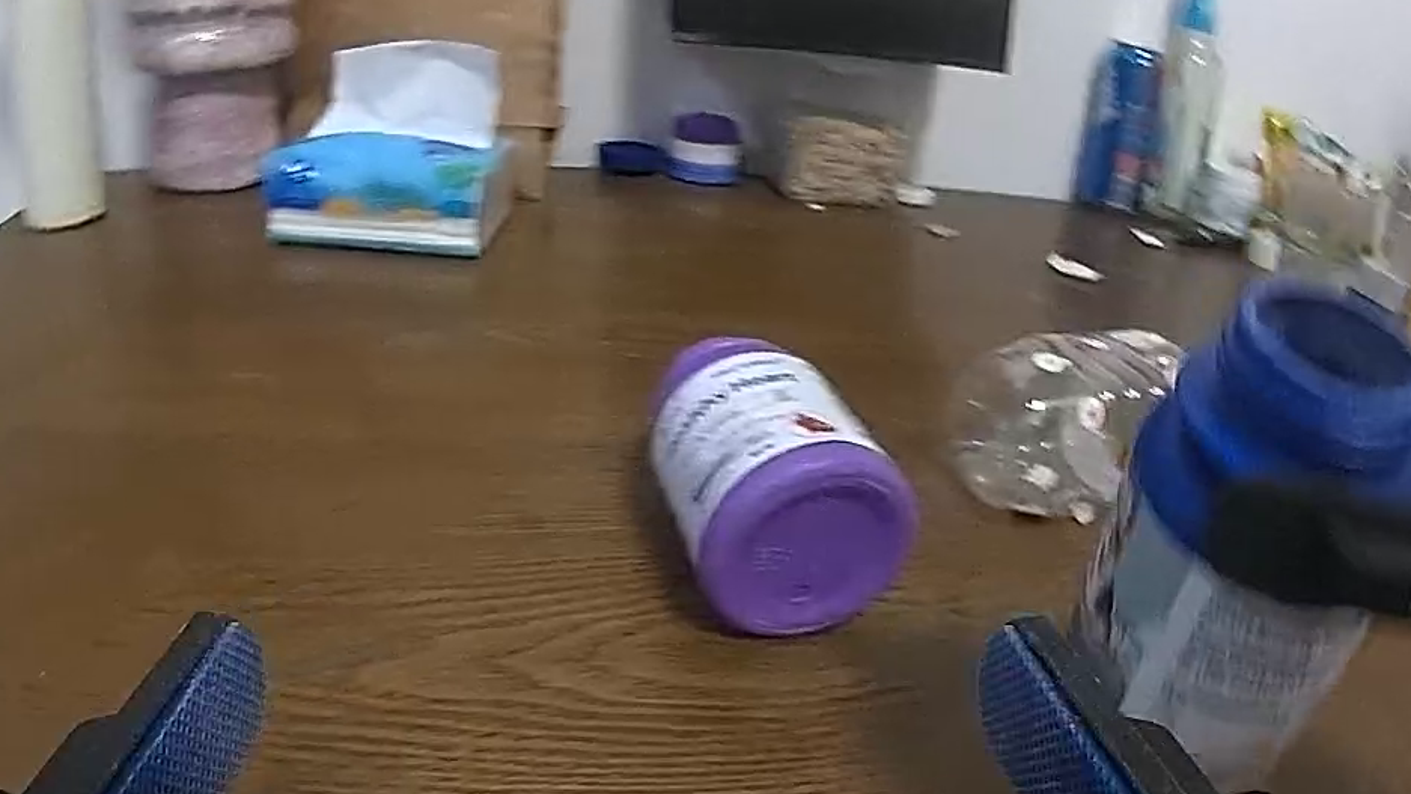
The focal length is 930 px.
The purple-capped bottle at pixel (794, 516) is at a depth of twenty-four centimetres.
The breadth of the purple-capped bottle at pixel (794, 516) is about six centimetres.
